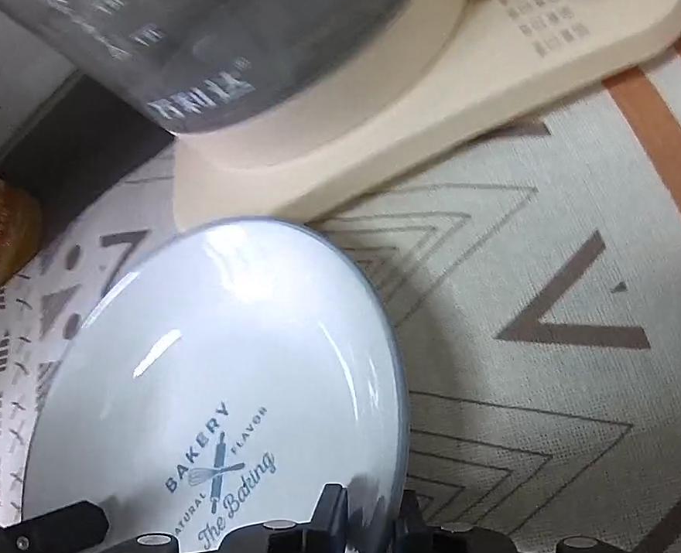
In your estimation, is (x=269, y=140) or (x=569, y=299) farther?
(x=269, y=140)

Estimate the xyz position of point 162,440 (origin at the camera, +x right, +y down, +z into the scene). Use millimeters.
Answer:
(-66, 58, 199)

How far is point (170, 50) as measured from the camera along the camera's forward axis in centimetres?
16.0

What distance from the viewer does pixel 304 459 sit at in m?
0.16

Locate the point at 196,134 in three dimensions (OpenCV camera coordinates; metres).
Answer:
(-0.053, -0.054, 0.205)

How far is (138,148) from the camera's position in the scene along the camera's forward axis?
1.057ft

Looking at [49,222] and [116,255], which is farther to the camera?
[49,222]

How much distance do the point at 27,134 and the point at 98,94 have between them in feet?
0.23

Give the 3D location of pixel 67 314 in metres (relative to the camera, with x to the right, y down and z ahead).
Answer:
(-0.157, 0.017, 0.307)

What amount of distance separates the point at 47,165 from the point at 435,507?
0.35 m

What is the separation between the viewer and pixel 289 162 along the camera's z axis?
8.29 inches

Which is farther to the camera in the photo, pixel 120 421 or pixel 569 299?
pixel 120 421

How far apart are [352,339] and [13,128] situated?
1.153 ft

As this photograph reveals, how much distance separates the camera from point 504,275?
176 mm

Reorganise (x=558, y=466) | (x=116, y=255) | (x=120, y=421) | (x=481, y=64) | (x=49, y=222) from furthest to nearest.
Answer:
(x=49, y=222) > (x=116, y=255) > (x=120, y=421) > (x=481, y=64) > (x=558, y=466)

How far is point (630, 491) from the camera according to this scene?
0.13 metres

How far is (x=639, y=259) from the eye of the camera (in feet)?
0.51

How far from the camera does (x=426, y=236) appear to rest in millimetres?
196

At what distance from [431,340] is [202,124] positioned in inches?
4.27

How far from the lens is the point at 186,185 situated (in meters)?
0.25

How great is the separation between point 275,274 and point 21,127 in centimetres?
31.0

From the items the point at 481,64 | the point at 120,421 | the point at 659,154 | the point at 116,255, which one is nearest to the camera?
the point at 659,154

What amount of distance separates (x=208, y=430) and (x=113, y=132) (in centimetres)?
23.6
